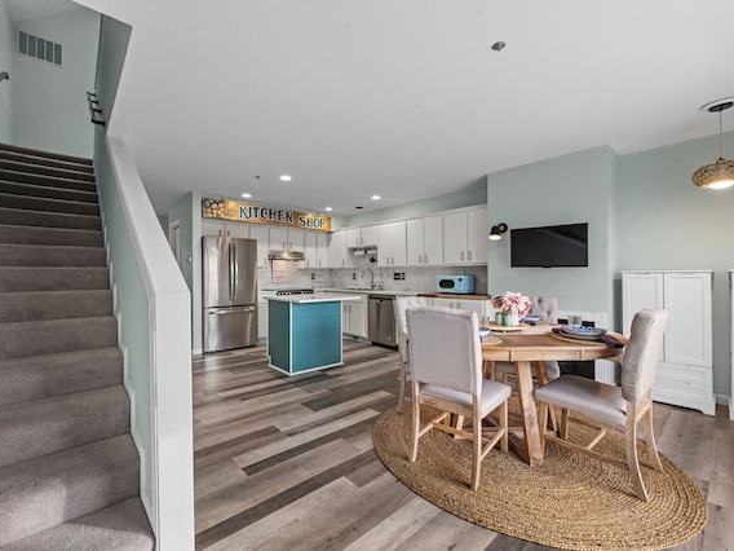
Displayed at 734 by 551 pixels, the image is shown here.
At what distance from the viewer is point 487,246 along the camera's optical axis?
473 cm

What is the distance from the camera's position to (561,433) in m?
2.61

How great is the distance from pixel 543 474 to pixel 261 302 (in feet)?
16.2

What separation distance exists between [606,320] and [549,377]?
1.17 m

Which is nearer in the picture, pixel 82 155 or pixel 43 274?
pixel 43 274

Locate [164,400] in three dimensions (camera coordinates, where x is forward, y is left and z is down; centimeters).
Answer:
(125, 76, 47)

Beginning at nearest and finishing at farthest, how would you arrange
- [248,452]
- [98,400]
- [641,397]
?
[98,400]
[641,397]
[248,452]

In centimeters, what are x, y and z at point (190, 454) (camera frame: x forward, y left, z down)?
(129, 69, 69)

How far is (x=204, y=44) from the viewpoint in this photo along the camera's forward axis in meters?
1.91

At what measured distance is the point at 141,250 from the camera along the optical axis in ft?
4.66

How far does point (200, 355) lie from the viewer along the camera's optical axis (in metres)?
5.20

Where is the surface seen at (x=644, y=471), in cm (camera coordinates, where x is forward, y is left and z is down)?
(222, -174, 123)

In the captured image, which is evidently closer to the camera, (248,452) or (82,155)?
(248,452)

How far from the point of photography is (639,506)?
1899 mm

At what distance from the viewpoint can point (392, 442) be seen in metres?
2.54

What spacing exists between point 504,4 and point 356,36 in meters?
0.76

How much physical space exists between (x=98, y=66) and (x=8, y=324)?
322cm

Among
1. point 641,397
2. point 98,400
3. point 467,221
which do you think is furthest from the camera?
point 467,221

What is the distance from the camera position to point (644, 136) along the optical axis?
3.42 metres

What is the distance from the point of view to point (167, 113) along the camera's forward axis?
2694mm

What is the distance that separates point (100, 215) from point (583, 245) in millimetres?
4961

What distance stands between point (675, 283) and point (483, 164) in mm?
2211

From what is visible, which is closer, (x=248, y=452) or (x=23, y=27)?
(x=248, y=452)
